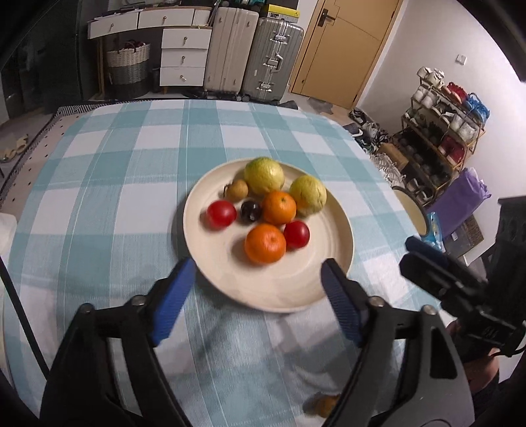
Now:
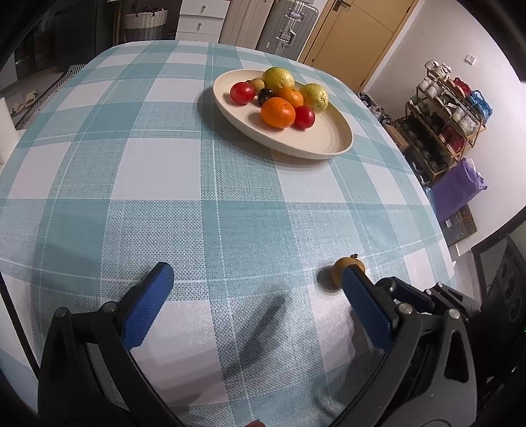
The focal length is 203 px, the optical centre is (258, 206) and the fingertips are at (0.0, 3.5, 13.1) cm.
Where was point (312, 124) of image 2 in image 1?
[307, 244]
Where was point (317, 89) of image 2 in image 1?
[312, 190]
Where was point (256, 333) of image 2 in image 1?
out of view
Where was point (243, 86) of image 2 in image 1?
[221, 207]
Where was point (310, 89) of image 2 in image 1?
[304, 191]
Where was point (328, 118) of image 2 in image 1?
[326, 211]
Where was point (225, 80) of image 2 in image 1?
[201, 189]
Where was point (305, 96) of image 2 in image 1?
[298, 199]
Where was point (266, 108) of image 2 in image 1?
[250, 243]
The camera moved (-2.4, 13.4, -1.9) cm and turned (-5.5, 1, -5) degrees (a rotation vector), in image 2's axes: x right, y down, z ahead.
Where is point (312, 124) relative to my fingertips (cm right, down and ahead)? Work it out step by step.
In image 1: (307, 244)
Lens distortion: too large to triangulate
Depth by eye ≈ 24.8 cm
Right of the camera ≈ 7.3 cm
Down from the camera ≈ -10.9 cm
Offset = (right, down, depth) − fingertips = (7.3, -10.9, 24.8) − (0.0, 3.5, 13.1) = (7.3, -14.4, 11.7) cm
Between the fingers? no
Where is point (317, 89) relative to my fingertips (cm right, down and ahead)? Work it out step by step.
In image 1: (312, 190)
Lens distortion: too large to triangulate
Depth by eye ≈ 25.3 cm
Right of the camera ≈ 8.7 cm
Down from the camera ≈ -17.2 cm
Offset = (right, down, depth) − fingertips = (8.7, -17.2, 25.3) − (0.0, 3.5, 13.1) = (8.7, -20.7, 12.2) cm
Between the fingers? no
